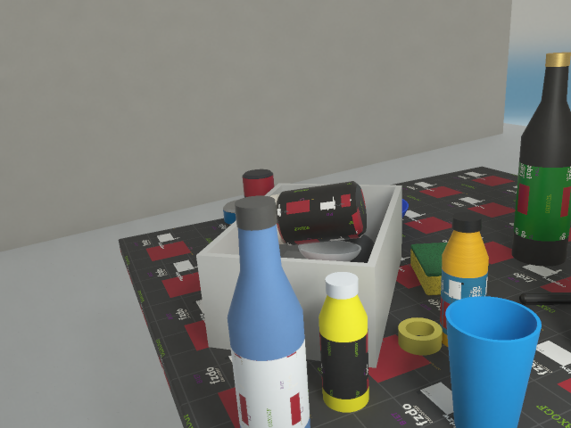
From where the picture was taken, pixel (x=128, y=419) is about 158.6 cm away.
The distance between the lens and the bottle located at (x=463, y=264) is 53.4 cm.
The distance between the lens and the jar located at (x=320, y=214) is 67.8 cm.
Pixel (x=414, y=242) sits 87.2 cm from the camera.
The depth of pixel (x=553, y=118) is 69.6 cm.
